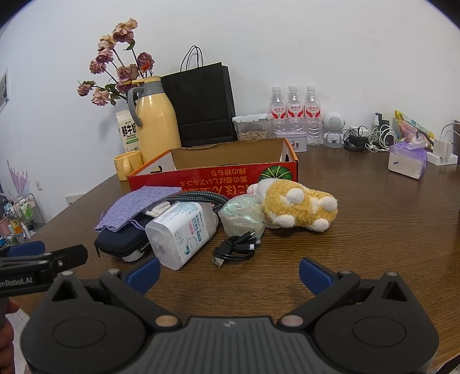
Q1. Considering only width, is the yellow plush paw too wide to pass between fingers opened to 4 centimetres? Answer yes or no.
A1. Yes

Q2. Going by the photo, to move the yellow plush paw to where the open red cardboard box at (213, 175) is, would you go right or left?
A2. Left

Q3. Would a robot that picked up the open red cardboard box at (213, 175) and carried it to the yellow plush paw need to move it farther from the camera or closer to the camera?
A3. Closer

